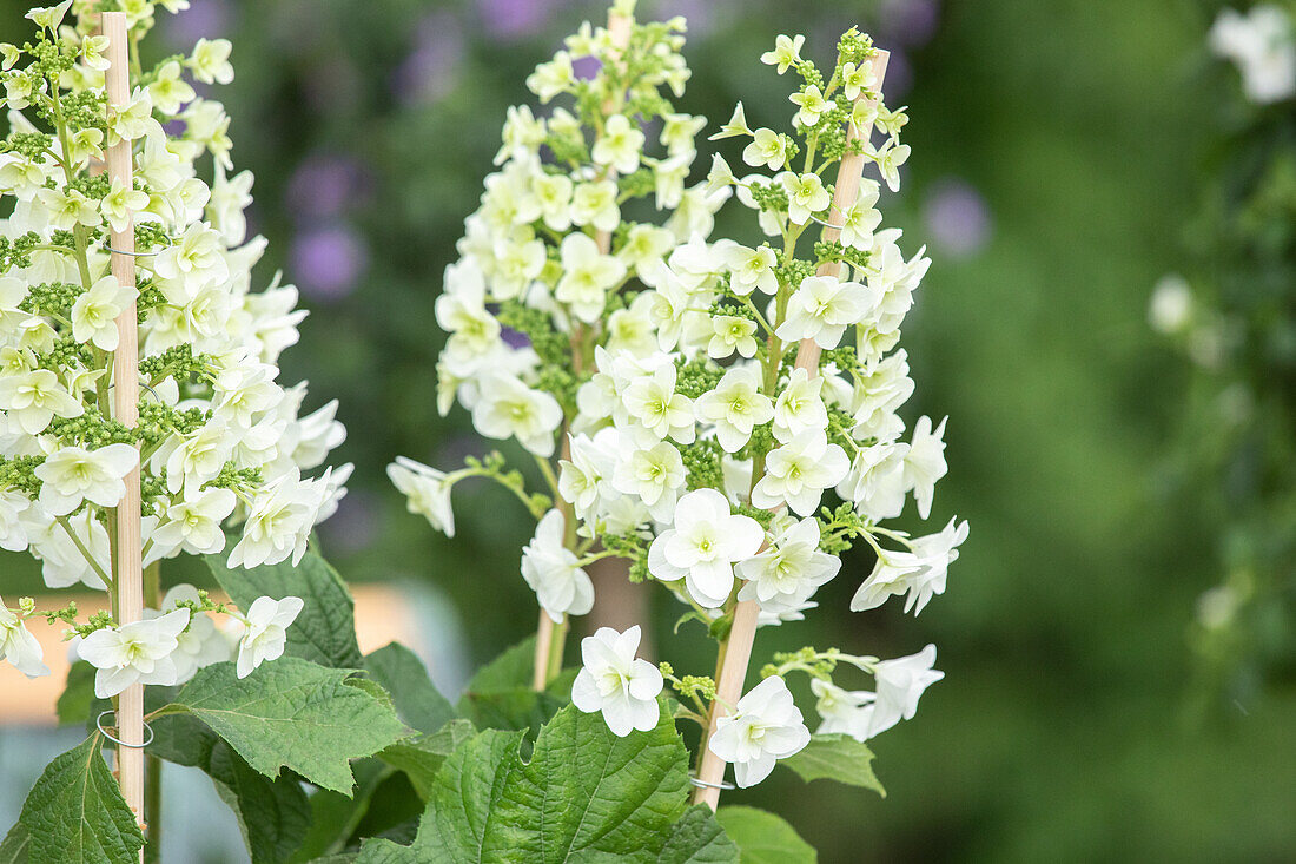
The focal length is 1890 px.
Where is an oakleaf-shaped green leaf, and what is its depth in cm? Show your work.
Location: (293, 719)
Edges: (179, 696), (394, 739)
Span in pixels = √((394 − 179)² + (739 − 696)²) = 219 px
Actual span ≈ 8.4 cm
Depth = focal length × actual span / span in pixels = 1890 × 8.4 / 219 = 72.5 cm
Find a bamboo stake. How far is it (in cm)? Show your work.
Location: (129, 414)
Edges: (116, 12), (141, 855)
Span in pixels = √((141 − 116)² + (855 − 12)²) = 843 px
Actual span ≈ 32.0 cm
Depth = focal length × actual span / span in pixels = 1890 × 32.0 / 843 = 71.7 cm
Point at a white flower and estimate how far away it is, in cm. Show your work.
Location: (703, 546)
Edges: (685, 584), (728, 503)
Span in pixels = √((728 − 685)² + (584 − 503)²) = 92 px
Actual span ≈ 3.5 cm
Depth = focal length × actual span / span in pixels = 1890 × 3.5 / 92 = 71.9 cm
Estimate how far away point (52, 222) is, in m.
0.72
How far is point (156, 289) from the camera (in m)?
0.74
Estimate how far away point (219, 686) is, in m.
0.75
